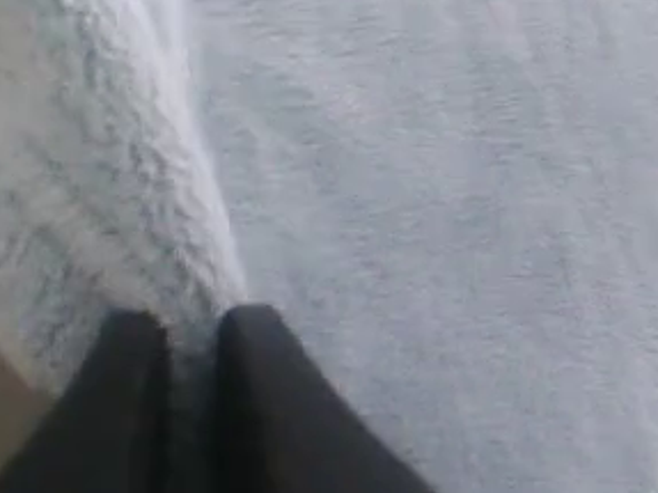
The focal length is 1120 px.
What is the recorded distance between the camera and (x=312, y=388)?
9.8 centimetres

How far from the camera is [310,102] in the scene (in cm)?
21.2

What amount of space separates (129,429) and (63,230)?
0.07m

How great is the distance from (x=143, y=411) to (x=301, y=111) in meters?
0.12

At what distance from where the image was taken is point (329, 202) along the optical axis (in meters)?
0.21

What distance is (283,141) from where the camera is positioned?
0.679ft

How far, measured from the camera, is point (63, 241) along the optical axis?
6.00 inches

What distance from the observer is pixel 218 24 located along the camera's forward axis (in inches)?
7.98

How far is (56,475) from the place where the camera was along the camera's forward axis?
0.08 meters

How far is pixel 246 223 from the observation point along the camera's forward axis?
0.20m

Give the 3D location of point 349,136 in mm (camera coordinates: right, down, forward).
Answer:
(4, -21, 216)

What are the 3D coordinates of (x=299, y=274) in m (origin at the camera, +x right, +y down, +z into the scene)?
(-0.005, 0.005, 0.203)

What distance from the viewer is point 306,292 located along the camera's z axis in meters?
0.20

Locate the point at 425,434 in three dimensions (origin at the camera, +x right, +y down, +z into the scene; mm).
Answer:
(17, 34, 214)
